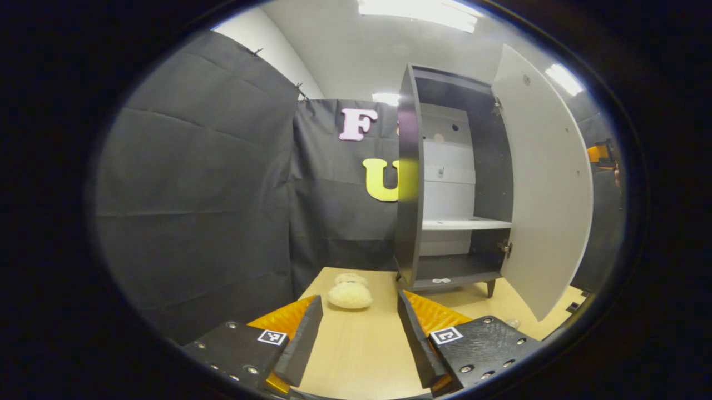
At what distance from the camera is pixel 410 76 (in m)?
0.471

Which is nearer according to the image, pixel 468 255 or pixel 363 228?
pixel 468 255

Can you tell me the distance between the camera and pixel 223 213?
0.642m

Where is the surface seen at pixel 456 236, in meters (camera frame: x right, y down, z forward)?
(0.474, 0.182, 0.713)

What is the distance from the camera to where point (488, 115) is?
531mm

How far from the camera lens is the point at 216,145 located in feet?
1.894

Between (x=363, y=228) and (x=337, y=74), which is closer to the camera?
(x=363, y=228)

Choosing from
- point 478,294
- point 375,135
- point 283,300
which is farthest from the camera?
point 375,135

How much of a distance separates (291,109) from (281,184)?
714 mm

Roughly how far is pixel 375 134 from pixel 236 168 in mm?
1018

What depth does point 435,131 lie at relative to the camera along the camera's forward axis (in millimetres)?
746

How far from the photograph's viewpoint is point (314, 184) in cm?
110.4

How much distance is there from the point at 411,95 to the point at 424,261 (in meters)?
0.723

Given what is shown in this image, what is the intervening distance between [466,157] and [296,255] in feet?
3.939

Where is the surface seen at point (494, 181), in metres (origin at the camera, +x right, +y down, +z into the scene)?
(0.576, -0.094, 0.565)

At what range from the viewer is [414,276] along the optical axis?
0.469m

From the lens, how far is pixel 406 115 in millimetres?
575

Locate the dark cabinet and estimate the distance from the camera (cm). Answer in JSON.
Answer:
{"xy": [409, 183], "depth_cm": 58.3}
